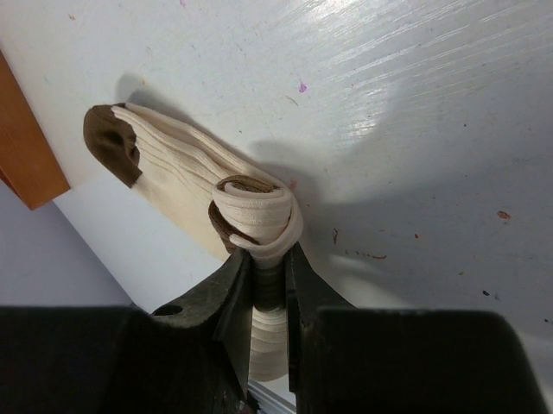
Q1. Of the point at (398, 198) and the point at (526, 154), which is a longer way from the camera?
A1. point at (398, 198)

Q2. The point at (252, 205) is how far from the camera, in m? Digits only.
A2. 0.127

Q3. Distance of the point at (294, 193) relative to the point at (252, 205), in m? Digits only.
A3. 0.020

Q4. what depth is the point at (343, 304) at
Use m. Digits only.
A4. 0.080

Q5. I want to know how far the point at (294, 193) is from the camera. Use m. Digits only.
A5. 0.139

Q6. Camera-to-point at (272, 268) range, in m? Digits only.
A6. 0.132

Q7. How far from the point at (398, 198) is the point at (526, 154), in m? Digits only.
A7. 0.037

